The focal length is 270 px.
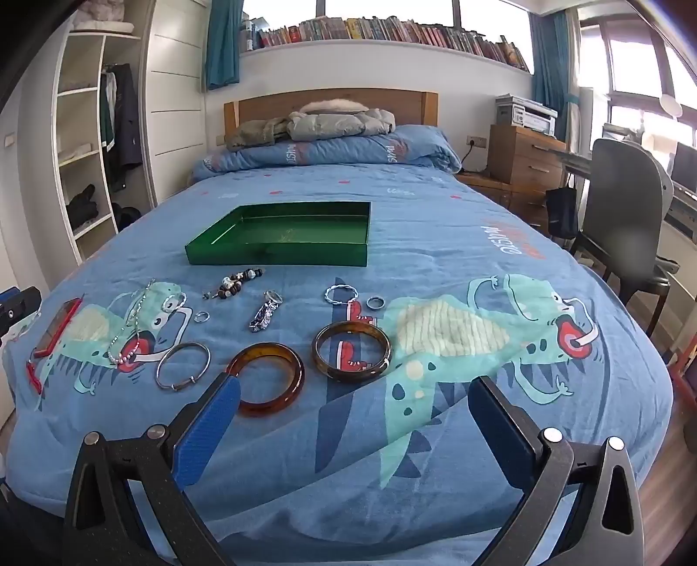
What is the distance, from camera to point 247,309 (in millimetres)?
303

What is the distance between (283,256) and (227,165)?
1.307 meters

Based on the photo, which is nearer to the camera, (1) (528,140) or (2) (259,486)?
(2) (259,486)

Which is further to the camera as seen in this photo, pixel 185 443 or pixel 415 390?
pixel 415 390

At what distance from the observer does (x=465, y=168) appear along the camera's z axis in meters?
1.797

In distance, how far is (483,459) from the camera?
0.162 metres

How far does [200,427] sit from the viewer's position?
6.8 cm

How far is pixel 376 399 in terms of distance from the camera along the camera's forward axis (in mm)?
205

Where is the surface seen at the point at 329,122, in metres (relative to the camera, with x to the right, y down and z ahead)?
(-0.137, -0.945, 1.229)

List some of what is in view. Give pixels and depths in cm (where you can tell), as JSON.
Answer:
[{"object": "silver bangle", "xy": [183, 365]}, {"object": "grey chair", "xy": [627, 217]}, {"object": "red phone", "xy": [56, 327]}, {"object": "pearl necklace", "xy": [126, 335]}, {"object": "green tray", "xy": [278, 257], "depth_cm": 37.3}, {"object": "beaded bracelet", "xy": [237, 281]}]

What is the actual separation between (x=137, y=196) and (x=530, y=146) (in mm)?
2586

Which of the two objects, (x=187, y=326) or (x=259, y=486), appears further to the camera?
(x=187, y=326)

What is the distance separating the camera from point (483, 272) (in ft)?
1.195

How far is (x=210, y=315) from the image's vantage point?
296 millimetres

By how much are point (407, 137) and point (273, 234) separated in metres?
1.222

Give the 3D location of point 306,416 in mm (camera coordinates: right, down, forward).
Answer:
(-37, 92, 189)

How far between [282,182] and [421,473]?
1.005 meters

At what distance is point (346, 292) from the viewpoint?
32.4cm
